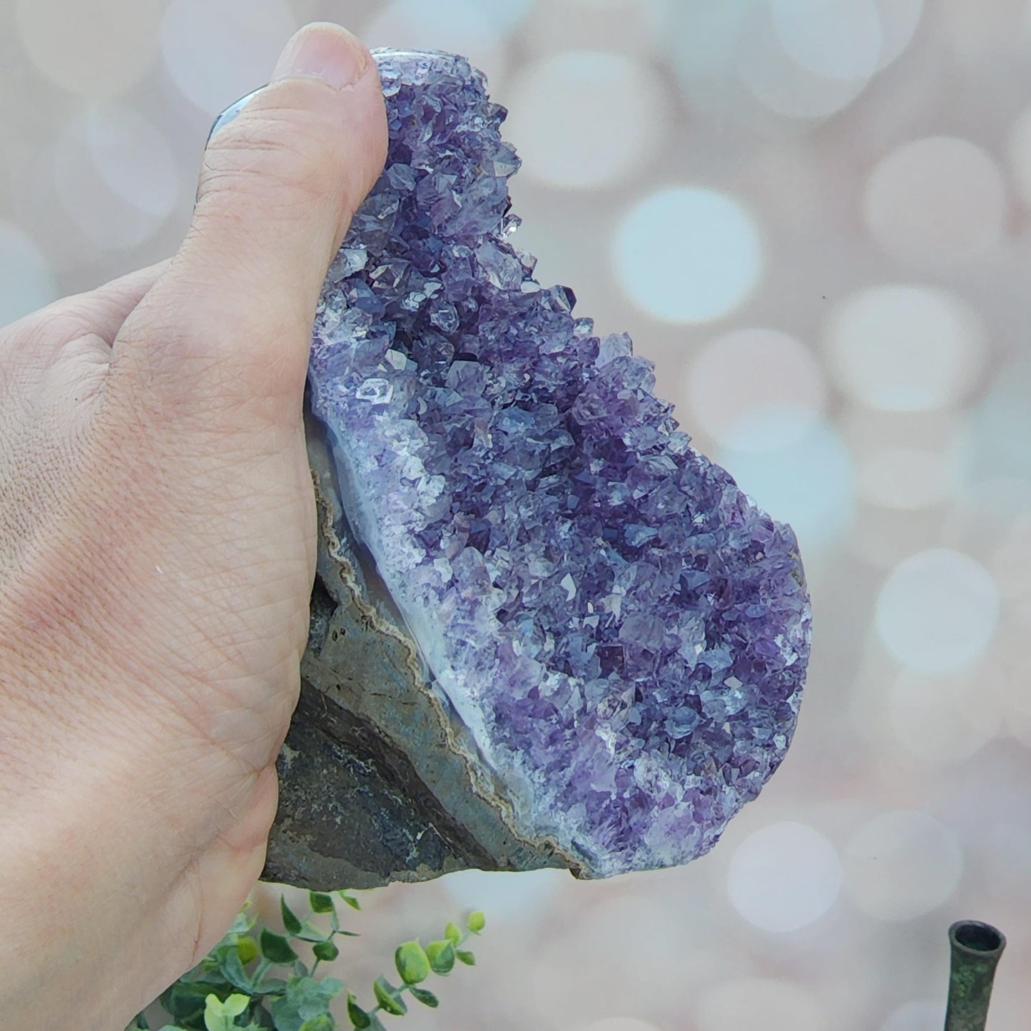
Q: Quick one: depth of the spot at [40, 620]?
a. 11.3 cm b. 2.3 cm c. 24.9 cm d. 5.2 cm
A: c
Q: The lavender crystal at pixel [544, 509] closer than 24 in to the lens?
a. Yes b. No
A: a
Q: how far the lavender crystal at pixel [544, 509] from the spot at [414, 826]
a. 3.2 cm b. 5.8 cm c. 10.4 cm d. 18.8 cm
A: b
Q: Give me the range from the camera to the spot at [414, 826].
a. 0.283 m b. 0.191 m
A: a
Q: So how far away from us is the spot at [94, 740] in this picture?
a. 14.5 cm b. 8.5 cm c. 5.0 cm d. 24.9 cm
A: d
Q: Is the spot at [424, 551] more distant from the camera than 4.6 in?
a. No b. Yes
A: b
